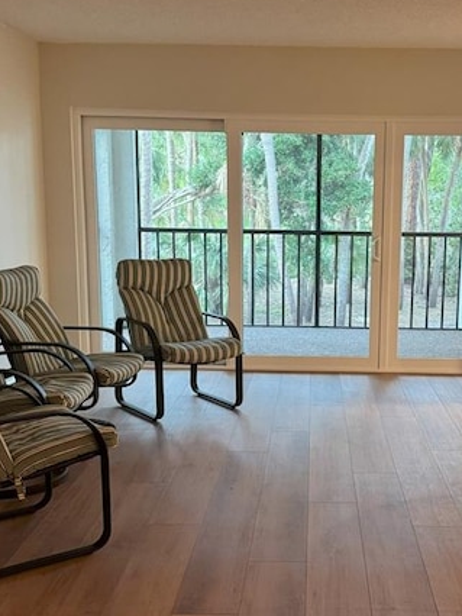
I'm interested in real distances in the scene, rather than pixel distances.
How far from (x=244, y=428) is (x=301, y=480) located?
0.90 meters

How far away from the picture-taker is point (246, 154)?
18.5ft

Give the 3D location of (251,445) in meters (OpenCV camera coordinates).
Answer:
(0.12, 0.76, 4.03)

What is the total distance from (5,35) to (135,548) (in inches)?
140

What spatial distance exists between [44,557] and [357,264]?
3.81 meters

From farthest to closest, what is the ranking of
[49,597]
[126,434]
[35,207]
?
[35,207], [126,434], [49,597]

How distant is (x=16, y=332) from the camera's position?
13.9 feet

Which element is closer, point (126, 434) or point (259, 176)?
point (126, 434)

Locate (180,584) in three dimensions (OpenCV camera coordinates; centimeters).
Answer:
(-18, 98, 259)

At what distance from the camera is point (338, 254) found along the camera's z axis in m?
6.00

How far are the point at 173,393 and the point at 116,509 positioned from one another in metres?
1.96

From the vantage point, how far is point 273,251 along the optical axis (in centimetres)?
609

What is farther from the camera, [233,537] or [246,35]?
[246,35]

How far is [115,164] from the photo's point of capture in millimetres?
5986

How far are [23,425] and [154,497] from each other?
0.68 metres

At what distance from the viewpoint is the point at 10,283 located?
4.36 m

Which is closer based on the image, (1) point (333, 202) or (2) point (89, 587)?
(2) point (89, 587)

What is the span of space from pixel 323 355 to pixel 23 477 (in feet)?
11.1

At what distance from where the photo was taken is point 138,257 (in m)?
6.29

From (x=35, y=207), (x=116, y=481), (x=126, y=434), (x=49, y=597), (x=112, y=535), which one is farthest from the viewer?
(x=35, y=207)

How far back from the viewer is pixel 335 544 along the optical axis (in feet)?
9.30

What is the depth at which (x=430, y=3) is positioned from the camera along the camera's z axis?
3.89 metres

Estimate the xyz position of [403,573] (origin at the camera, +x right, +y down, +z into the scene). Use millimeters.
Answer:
(626, 967, 2582)
